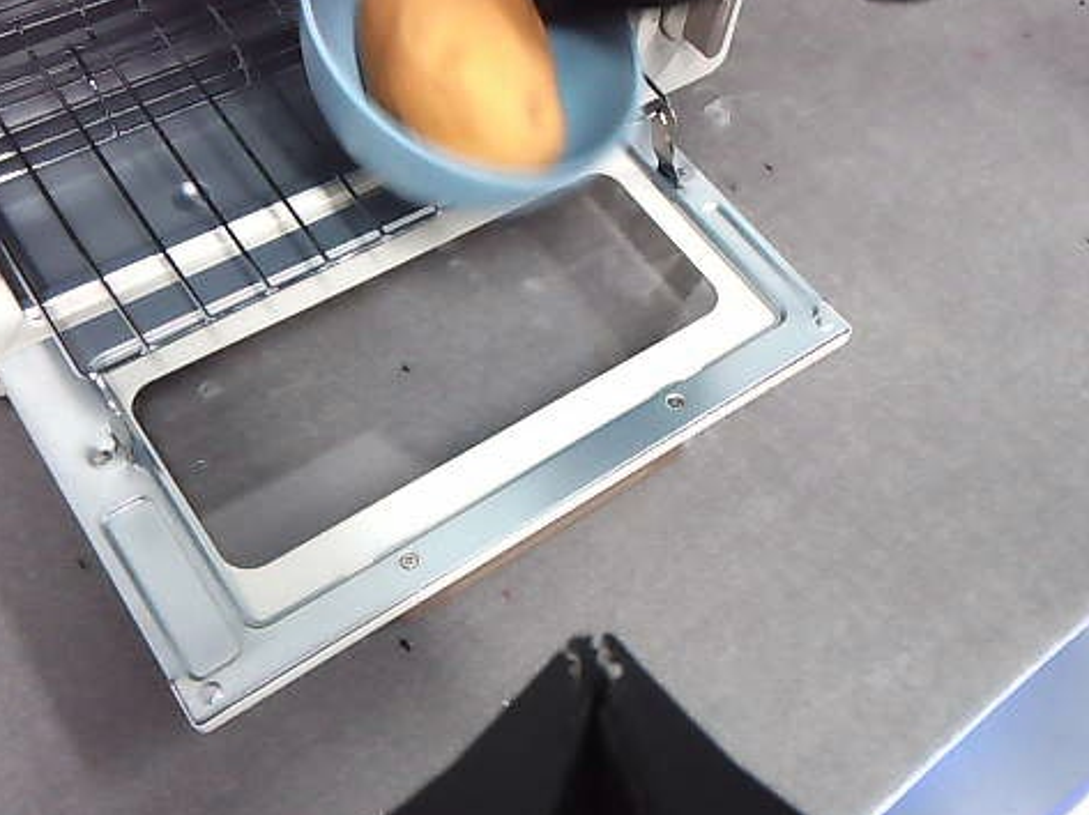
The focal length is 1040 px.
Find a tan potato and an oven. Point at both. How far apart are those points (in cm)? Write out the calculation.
Tan potato: at (454, 42), depth: about 36.0 cm
Oven: at (307, 394), depth: about 44.0 cm
Difference in the image plane: about 13.7 cm
Depth difference = 44.0 - 36.0 = 8.0 cm
Distance = sqrt(difference in the image plane^2 + depth difference^2) = sqrt(13.7^2 + 8.0^2) = 15.9 cm
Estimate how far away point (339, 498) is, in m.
0.42
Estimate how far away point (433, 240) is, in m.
0.47
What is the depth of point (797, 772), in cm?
38.6
